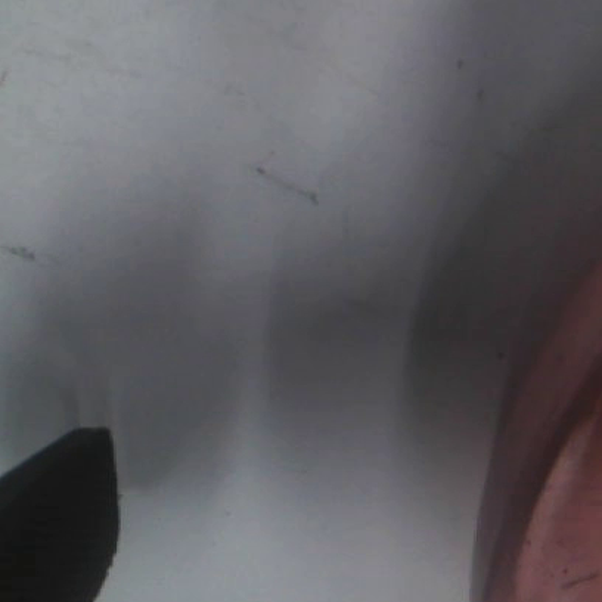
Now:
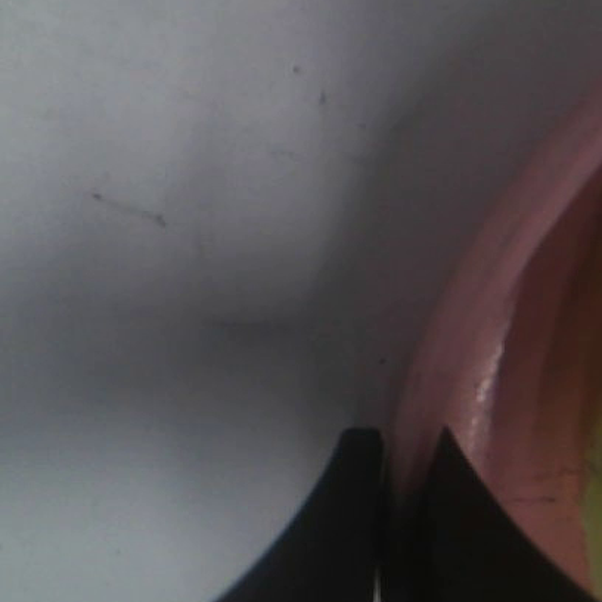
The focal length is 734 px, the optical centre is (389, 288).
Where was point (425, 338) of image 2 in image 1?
[546, 336]
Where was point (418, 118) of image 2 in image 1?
[568, 120]
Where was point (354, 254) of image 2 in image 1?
[488, 247]
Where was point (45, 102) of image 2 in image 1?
[226, 78]
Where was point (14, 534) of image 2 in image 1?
[138, 484]
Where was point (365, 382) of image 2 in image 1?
[480, 374]
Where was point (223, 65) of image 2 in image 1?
[392, 55]
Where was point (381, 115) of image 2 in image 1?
[533, 114]
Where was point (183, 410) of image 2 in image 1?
[308, 383]
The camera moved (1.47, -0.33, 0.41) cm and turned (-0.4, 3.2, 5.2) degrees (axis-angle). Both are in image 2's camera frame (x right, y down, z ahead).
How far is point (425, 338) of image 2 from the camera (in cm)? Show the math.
In image 1: (546, 336)
Lens distortion: small
Corrected for the turn = (546, 336) rotated by (0.4, -3.2, -5.2) degrees = (507, 318)
Disparity in x = 507 - 425 = 82 px
Pixels from centre = 507 - 389 = 118 px
Depth = (focal length * move right - pixels from centre * move ahead) / disparity = (734 * 1.47 - 118 * 0.41) / 82 = (1078.98 - 48.38) / 82 = 1030.6 / 82 = 12.6 cm
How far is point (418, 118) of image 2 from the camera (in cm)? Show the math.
In image 1: (568, 120)
Lens distortion: small
Corrected for the turn = (568, 120) rotated by (0.4, -3.2, -5.2) degrees = (509, 103)
Disparity in x = 509 - 418 = 91 px
Pixels from centre = 509 - 389 = 120 px
Depth = (focal length * move right - pixels from centre * move ahead) / disparity = (734 * 1.47 - 120 * 0.41) / 91 = (1078.98 - 49.2) / 91 = 1029.78 / 91 = 11.3 cm
